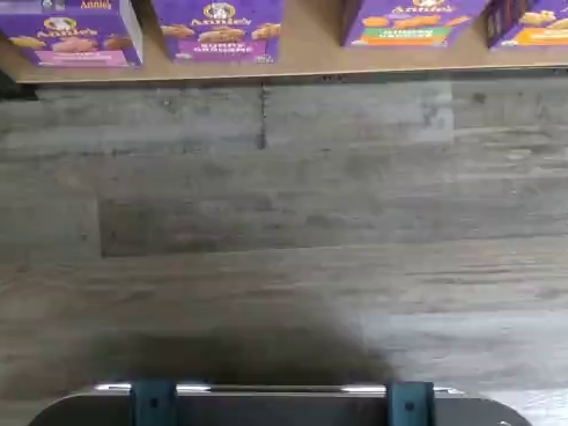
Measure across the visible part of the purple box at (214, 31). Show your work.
Real size ≈ 13.6 cm
Endpoints: (162, 31), (280, 31)
Size in the image = 280 - 162 = 118 px
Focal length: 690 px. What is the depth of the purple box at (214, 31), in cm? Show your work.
Distance from the camera = focal length × real size / size in the image = 690 × 13.6 / 118 = 79.5 cm
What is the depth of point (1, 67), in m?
0.926
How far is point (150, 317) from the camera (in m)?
0.989
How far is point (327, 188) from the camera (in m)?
0.984
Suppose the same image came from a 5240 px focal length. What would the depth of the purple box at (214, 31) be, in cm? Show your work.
Distance from the camera = focal length × real size / size in the image = 5240 × 13.6 / 118 = 603.9 cm
